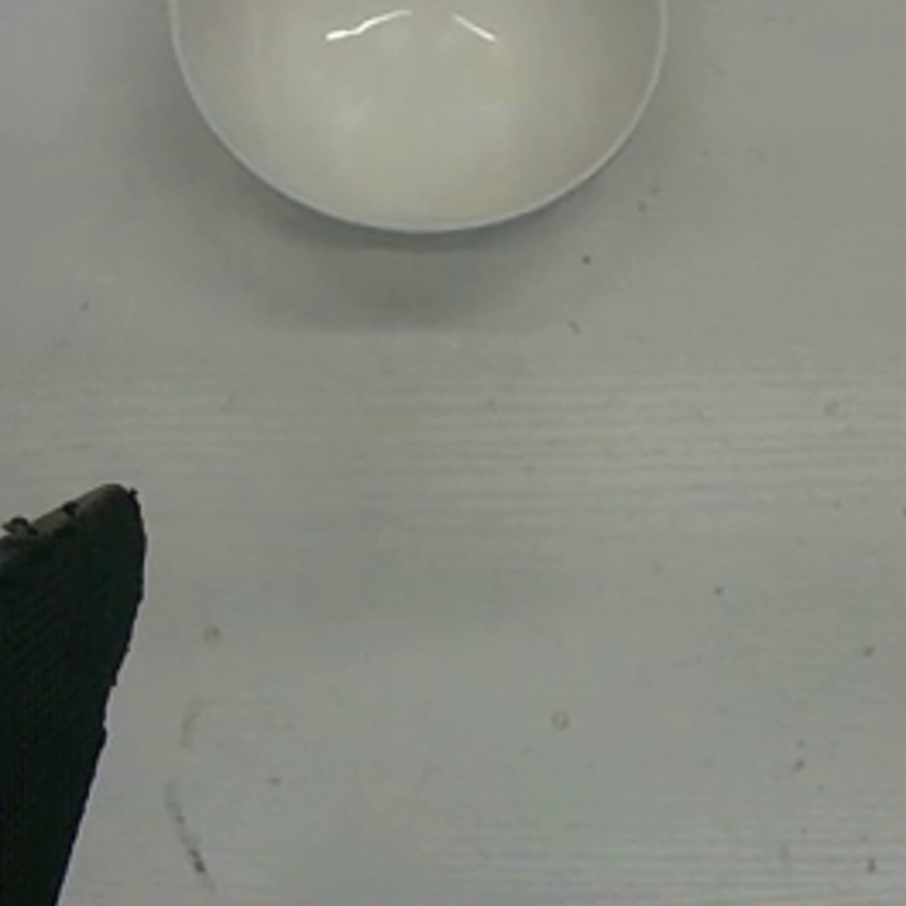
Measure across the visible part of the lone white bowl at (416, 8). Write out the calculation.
True size: about 12.5 cm
Edges: (169, 13), (667, 13)
Apparent size = 667 - 169 = 498 px
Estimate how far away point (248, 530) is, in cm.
34.7
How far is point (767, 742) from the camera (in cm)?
35.4
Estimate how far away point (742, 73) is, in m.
0.395
